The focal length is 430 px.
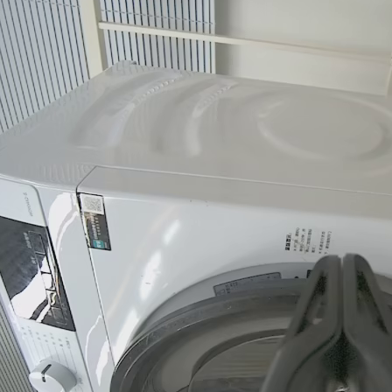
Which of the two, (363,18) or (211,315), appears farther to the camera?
(363,18)

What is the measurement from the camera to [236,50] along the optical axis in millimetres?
1346

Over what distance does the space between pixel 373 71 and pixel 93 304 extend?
3.557ft

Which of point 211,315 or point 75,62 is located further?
point 75,62

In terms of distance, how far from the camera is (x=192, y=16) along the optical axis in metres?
1.32

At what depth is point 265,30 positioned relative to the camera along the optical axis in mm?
1306

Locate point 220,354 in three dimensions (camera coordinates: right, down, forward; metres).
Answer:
(0.030, 0.204, 0.562)

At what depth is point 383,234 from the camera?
40.9 cm

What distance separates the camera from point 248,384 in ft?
1.95

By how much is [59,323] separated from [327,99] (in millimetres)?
541

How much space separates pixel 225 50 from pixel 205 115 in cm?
76.2

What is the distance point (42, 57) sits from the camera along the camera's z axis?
1.45 meters

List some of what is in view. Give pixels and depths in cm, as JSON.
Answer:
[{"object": "white knob", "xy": [51, 379], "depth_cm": 62.9}, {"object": "dark panel", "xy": [28, 270], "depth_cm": 55.9}]

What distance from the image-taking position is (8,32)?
1.45 metres

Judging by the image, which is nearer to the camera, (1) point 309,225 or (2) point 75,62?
(1) point 309,225

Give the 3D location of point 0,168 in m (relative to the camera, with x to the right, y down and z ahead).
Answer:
(-0.189, -0.026, 0.513)

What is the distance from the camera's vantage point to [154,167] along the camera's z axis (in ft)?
1.70

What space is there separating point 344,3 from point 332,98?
1.987 feet
